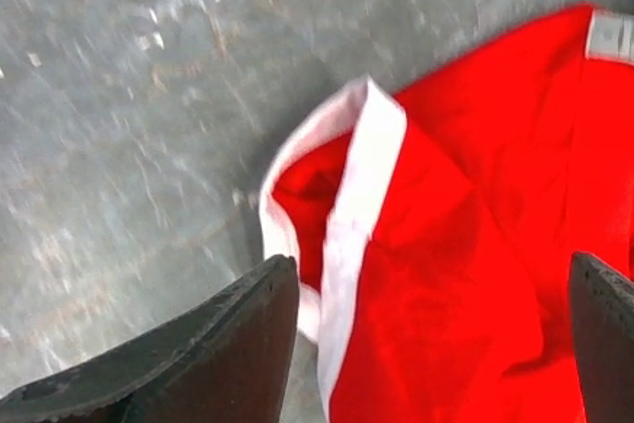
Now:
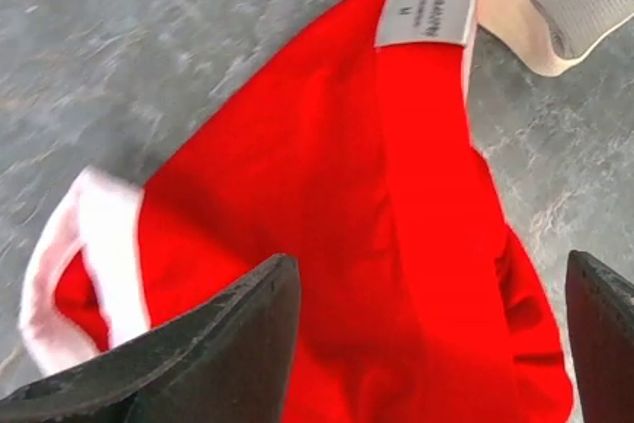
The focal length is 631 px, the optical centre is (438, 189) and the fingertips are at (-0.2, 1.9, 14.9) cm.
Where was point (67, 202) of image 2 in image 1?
[334, 101]
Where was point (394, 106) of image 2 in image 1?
[590, 104]
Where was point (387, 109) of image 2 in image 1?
[584, 105]
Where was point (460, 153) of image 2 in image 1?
[630, 155]
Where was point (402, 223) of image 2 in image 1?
[572, 195]
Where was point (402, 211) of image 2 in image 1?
[574, 186]
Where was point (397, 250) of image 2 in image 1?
[564, 214]
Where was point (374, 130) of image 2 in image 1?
[567, 118]
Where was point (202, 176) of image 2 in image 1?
[422, 115]
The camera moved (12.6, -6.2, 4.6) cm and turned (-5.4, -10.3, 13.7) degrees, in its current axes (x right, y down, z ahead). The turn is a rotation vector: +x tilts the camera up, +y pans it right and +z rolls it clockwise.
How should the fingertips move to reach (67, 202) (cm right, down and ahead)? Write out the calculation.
Match in image 1: (334, 101)
Lens distortion: small
Corrected for the turn = (334, 101) rotated by (5.4, 10.3, -13.7) degrees = (422, 56)
Parallax in x = 422 − 67 = 355 px
Pixels from centre = 422 − 438 = -16 px
Depth = (focal length × move right − pixels from centre × move ahead) ÷ parallax = (631 × 12.6 − (-16) × 4.6) ÷ 355 = (7950.6 − (-73.6)) ÷ 355 = 8024.2 ÷ 355 = 22.6 cm
Right of the camera = (x − centre x) × depth ÷ focal length = (67 − 438) × 22.6 ÷ 631 = -13.3 cm
Down from the camera = (y − centre y) × depth ÷ focal length = (202 − 189) × 22.6 ÷ 631 = 0.5 cm
From the fingertips = (right, down, depth) − fingertips = (-13.3, 0.5, 22.6) − (-0.2, 1.9, 14.9) = (-13.1, -1.4, 7.7) cm
Is that point where the fingertips would close? no
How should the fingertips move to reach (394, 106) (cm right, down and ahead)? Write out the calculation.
Match in image 1: (590, 104)
Lens distortion: small
Corrected for the turn = (590, 104) rotated by (5.4, 10.3, -13.7) degrees = (686, -15)
Parallax in x = 686 − 394 = 292 px
Pixels from centre = 686 − 438 = 248 px
Depth = (focal length × move right − pixels from centre × move ahead) ÷ parallax = (631 × 12.6 − 248 × 4.6) ÷ 292 = (7950.6 − 1140.8) ÷ 292 = 6809.8 ÷ 292 = 23.3 cm
Right of the camera = (x − centre x) × depth ÷ focal length = (394 − 438) × 23.3 ÷ 631 = -1.6 cm
Down from the camera = (y − centre y) × depth ÷ focal length = (106 − 189) × 23.3 ÷ 631 = -3.1 cm
From the fingertips = (right, down, depth) − fingertips = (-1.6, -3.1, 23.3) − (-0.2, 1.9, 14.9) = (-1.4, -5.0, 8.4) cm
Is that point where the fingertips would close? no
